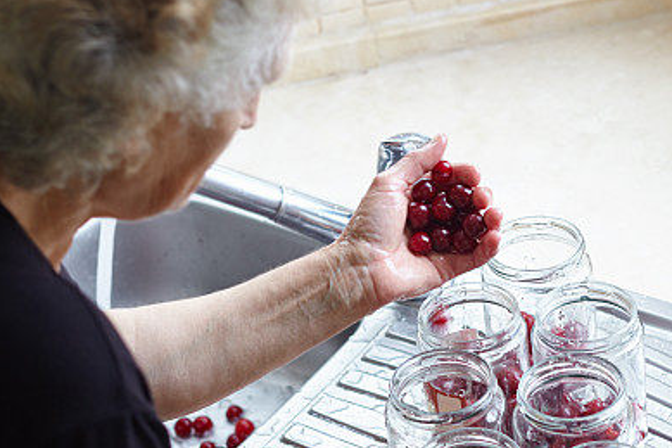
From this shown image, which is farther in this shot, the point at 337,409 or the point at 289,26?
the point at 337,409

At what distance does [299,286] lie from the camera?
57.7 inches

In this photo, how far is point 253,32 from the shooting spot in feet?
3.32

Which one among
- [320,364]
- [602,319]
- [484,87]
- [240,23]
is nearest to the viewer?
[240,23]

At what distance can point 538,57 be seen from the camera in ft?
7.61

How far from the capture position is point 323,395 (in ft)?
5.41

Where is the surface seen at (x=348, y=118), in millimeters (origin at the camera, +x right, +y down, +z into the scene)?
(18, -155, 2253)

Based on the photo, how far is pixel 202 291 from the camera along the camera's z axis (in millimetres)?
1967

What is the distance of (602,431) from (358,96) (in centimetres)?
107

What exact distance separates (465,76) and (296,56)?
0.26 meters

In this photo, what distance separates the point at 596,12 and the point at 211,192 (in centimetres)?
81

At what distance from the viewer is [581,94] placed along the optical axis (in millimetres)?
2209

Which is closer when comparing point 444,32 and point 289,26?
point 289,26

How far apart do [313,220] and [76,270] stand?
33 cm

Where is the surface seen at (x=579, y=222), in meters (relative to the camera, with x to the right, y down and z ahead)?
(0.31, 0.00, 1.92)

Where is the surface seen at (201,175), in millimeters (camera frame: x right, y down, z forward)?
(-99, -36, 1135)

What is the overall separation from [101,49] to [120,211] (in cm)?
18

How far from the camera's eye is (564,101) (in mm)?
2201

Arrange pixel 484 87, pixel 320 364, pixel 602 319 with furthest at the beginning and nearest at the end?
pixel 484 87
pixel 320 364
pixel 602 319

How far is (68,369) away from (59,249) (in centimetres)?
20

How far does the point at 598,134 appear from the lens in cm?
210

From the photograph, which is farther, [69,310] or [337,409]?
[337,409]

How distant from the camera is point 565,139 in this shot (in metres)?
2.11
